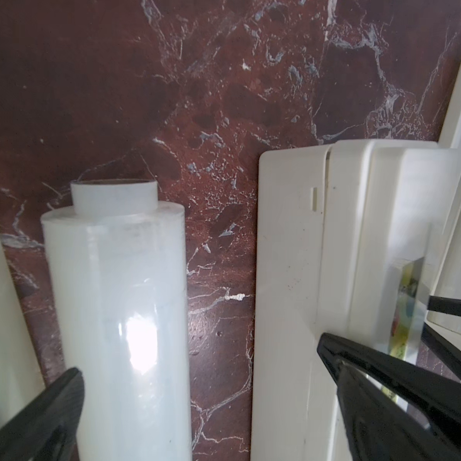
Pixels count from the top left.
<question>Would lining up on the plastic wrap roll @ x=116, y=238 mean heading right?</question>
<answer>nope</answer>
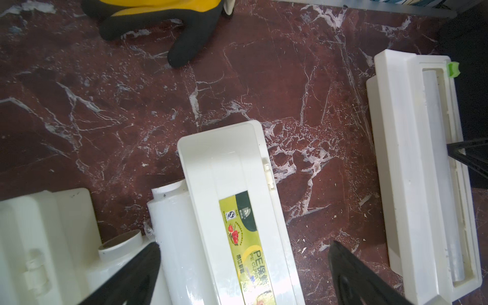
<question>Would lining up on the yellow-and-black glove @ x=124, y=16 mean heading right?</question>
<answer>nope</answer>
